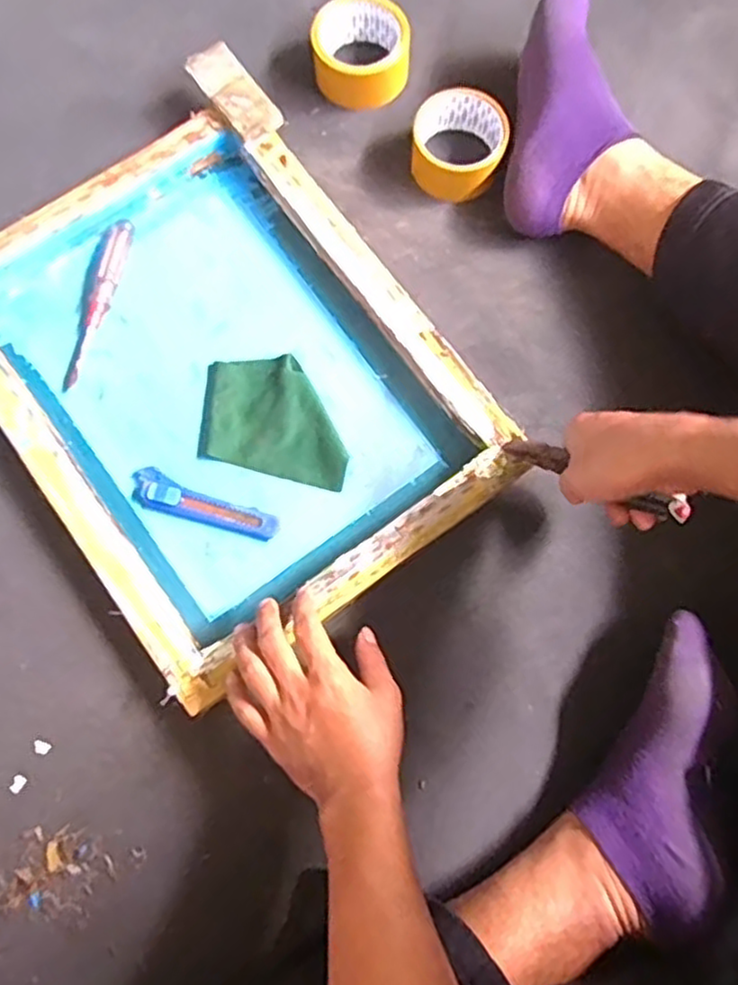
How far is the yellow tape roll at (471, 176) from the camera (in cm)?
67.6
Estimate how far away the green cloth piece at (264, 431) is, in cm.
63.7
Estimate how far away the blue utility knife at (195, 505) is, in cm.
62.5
